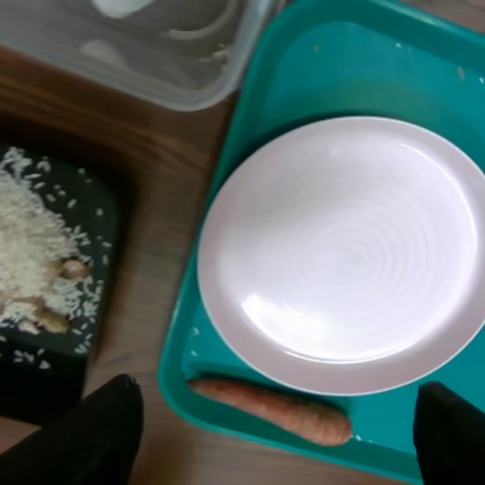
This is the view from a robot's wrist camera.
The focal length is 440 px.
If this image were projected onto a see-through screen, is the plate near (354, 244) on the left or right for viewers on the projector's side?
a) right b) left
=> a
If air were blown at the plate near (354, 244) from the photo's middle outward, which way would the plate near (354, 244) be pushed, right or left?
a) left b) right
=> b
